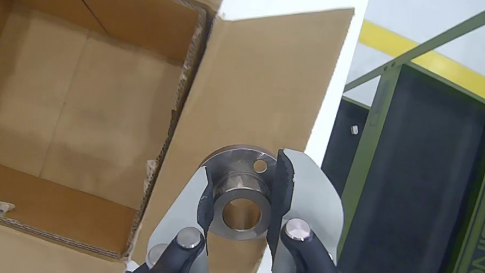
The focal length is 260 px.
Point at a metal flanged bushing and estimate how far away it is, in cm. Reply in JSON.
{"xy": [241, 171], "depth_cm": 13.1}
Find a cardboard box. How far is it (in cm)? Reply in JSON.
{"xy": [60, 22], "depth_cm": 34.8}
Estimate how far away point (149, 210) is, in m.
0.230
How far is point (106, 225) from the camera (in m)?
0.285
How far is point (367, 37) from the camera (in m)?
1.020
